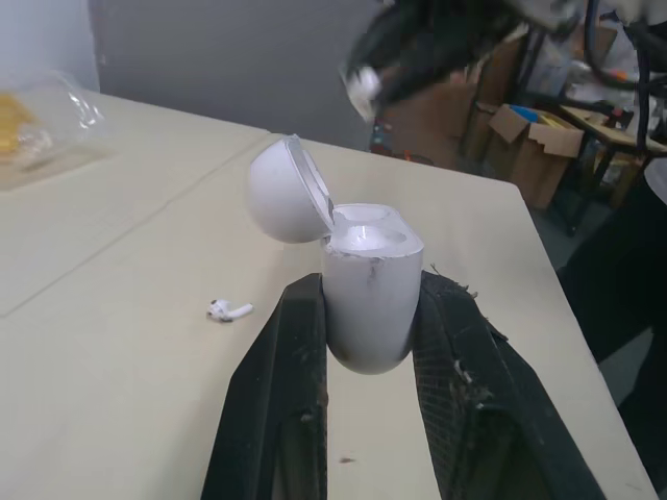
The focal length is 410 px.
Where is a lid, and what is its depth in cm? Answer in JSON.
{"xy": [290, 205], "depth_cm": 7.6}
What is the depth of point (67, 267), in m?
0.30
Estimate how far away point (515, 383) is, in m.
0.06
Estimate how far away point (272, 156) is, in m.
0.07
